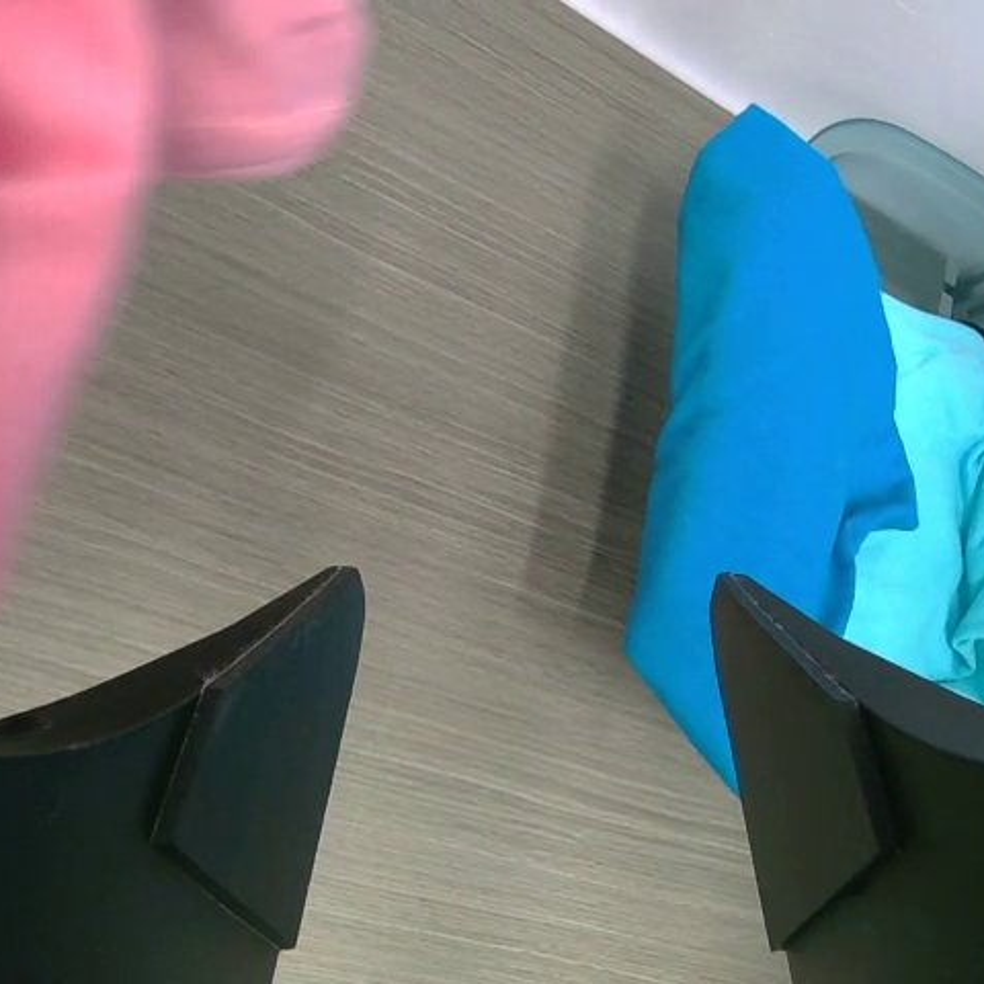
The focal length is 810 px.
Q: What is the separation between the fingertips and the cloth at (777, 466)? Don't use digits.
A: Nineteen centimetres.
